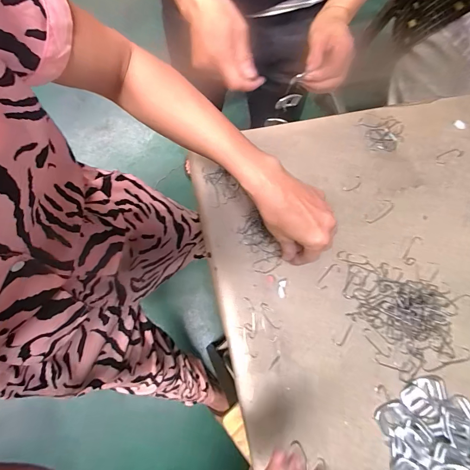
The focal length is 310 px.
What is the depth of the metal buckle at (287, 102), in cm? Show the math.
Opposite edges: (275, 106), (303, 96)
Real size ≈ 4.6 cm
Size in the image = √((303 - 275)² + (106 - 96)²) = 30 px
Depth = focal length · real size / size in the image = 310 · 4.6 / 30 = 47.5 cm
